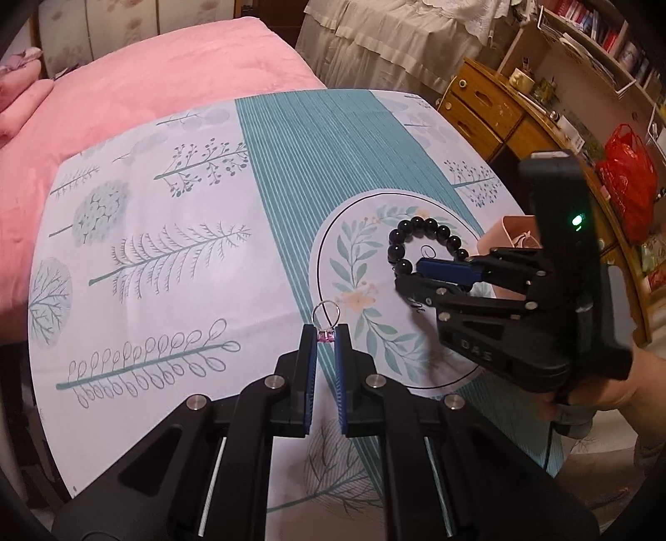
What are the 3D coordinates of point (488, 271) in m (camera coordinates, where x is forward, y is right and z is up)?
(0.172, 0.127, -0.008)

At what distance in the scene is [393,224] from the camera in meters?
0.243

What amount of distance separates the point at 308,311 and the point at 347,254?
2.39 inches

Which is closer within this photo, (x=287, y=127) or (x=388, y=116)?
(x=287, y=127)

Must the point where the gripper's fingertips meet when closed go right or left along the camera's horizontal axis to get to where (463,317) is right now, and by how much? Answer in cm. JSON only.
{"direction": "right", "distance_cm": 7.8}

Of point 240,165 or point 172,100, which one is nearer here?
point 240,165

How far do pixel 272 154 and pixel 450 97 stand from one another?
3.212 ft

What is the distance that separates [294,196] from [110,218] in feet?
0.644

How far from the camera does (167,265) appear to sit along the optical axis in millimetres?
183

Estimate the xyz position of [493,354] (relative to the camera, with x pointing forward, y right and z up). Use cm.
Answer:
(10.0, 8.2, -4.6)

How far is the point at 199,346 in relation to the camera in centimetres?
16.1

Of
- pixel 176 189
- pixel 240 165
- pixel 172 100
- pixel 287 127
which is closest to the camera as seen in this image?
pixel 176 189

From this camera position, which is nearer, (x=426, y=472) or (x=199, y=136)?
(x=426, y=472)

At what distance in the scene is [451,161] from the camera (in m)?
0.323

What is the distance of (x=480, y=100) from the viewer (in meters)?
0.693

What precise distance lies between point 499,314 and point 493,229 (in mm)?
147

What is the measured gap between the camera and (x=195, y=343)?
0.161 meters

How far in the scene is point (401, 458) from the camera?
48 millimetres

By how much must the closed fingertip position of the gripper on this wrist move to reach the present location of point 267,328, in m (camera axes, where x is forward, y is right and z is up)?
(0.047, -0.043, -0.013)

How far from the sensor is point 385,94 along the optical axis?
1.272 feet

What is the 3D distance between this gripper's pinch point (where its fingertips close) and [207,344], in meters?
0.095

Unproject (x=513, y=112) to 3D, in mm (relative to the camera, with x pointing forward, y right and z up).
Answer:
(590, 644, 513)

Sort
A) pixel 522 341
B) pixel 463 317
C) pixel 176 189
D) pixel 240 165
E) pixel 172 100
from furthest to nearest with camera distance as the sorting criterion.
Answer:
pixel 172 100
pixel 240 165
pixel 176 189
pixel 463 317
pixel 522 341

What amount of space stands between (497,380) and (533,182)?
0.661 feet

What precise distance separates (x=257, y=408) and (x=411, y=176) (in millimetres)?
289

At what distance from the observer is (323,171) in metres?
0.259

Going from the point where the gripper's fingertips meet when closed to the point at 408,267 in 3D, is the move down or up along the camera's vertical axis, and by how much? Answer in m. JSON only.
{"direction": "up", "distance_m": 0.030}
